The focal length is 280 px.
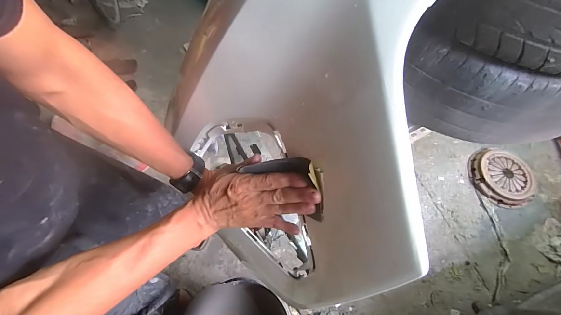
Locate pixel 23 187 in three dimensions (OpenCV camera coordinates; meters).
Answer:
(-0.251, 0.029, 0.278)

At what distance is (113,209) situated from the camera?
67.9 centimetres

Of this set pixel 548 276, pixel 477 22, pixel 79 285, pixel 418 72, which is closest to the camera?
pixel 79 285

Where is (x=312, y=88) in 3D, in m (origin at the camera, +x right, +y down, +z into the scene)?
(0.034, -0.073, 0.300)

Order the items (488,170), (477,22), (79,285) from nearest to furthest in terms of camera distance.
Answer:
(79,285) → (477,22) → (488,170)

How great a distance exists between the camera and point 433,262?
1163 millimetres

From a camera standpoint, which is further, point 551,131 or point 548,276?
point 548,276

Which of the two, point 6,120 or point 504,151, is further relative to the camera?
point 504,151

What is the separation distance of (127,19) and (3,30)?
2.009 m

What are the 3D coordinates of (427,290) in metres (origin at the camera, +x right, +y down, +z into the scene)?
(0.577, 0.524, 1.120)

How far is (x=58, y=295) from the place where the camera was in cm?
29.5

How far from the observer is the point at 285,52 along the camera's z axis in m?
0.309

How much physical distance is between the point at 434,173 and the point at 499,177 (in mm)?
275

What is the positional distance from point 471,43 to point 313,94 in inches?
9.99

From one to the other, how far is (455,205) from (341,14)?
1.293 m

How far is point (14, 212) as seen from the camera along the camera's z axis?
0.278 m

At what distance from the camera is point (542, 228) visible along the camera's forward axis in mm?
1234

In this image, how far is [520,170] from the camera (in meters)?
1.320

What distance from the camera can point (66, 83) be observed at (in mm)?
305

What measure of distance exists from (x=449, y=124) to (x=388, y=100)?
1.038 ft

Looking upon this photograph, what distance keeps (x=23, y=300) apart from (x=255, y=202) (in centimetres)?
25.2

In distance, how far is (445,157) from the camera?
1400 mm

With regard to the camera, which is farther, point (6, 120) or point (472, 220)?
point (472, 220)
